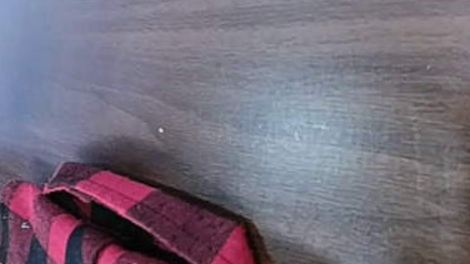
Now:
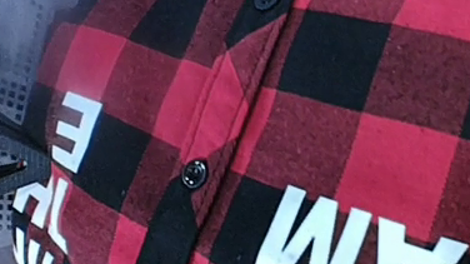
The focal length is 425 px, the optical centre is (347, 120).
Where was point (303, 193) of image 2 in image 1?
out of view
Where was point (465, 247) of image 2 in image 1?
out of view
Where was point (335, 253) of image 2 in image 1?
out of view
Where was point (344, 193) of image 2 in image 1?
out of view
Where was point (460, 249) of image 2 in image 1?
out of view
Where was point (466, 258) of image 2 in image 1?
out of view
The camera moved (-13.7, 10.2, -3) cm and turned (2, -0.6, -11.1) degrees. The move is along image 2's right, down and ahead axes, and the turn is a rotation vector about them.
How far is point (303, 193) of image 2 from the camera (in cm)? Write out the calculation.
Same point in image 1: out of view, so can't triangulate
Depth ≈ 15.8 cm
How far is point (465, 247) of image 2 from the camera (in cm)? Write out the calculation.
Same point in image 1: out of view, so can't triangulate
Depth ≈ 13.6 cm
